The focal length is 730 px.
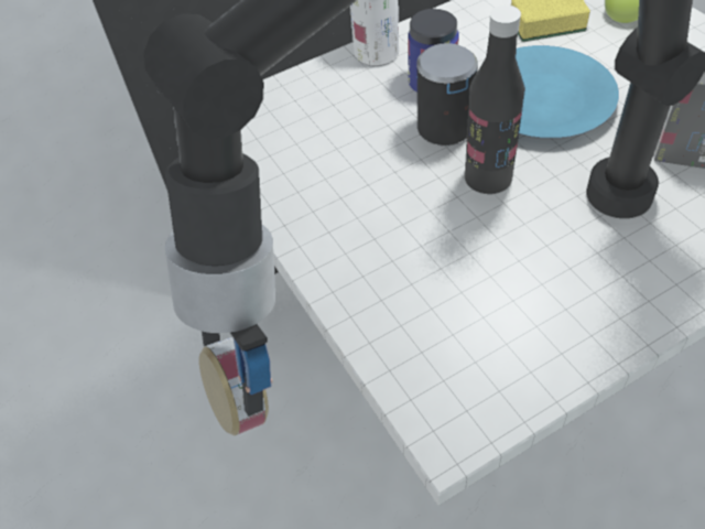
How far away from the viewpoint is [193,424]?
1696 mm

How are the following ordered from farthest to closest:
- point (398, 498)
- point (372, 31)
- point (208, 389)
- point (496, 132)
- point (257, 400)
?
1. point (398, 498)
2. point (372, 31)
3. point (496, 132)
4. point (208, 389)
5. point (257, 400)

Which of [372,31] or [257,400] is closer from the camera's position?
[257,400]

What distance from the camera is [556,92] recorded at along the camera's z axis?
3.277ft

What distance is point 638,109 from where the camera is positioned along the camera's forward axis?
75.4cm

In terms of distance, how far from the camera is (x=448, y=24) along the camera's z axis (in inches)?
37.40

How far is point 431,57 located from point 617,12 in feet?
1.144

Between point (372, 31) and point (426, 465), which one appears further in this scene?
point (372, 31)

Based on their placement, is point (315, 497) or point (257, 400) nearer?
point (257, 400)

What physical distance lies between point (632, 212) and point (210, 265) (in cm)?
52.5

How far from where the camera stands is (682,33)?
670 millimetres

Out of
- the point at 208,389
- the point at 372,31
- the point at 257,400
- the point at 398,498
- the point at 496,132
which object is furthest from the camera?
the point at 398,498

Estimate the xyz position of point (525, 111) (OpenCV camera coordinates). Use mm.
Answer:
(231, -203, 979)

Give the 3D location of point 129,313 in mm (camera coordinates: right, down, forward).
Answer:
(-579, 127, 1904)

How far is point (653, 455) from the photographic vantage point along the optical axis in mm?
1572

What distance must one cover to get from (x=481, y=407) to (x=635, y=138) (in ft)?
1.080

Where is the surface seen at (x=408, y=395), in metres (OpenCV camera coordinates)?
(0.056, 0.132, 0.740)

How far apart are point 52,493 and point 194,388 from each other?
1.238ft

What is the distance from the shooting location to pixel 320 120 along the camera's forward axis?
100.5 cm

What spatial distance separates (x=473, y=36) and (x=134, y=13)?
58.4 cm

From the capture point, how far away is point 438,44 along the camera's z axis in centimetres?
90.9

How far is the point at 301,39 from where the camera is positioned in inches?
19.10

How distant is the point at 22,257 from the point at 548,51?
5.235 feet
